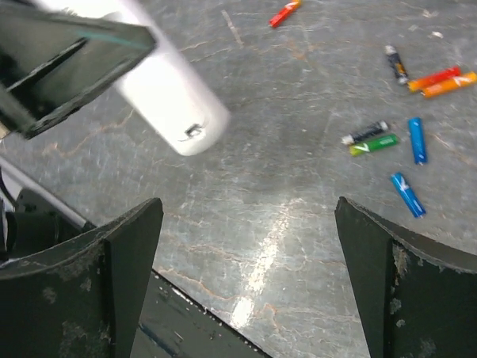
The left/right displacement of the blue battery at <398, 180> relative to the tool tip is 134 millimetres right.
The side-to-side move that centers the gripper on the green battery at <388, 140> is 130 millimetres right.
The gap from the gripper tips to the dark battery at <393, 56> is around 243 millimetres.
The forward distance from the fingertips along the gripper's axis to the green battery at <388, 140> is 119 millimetres.
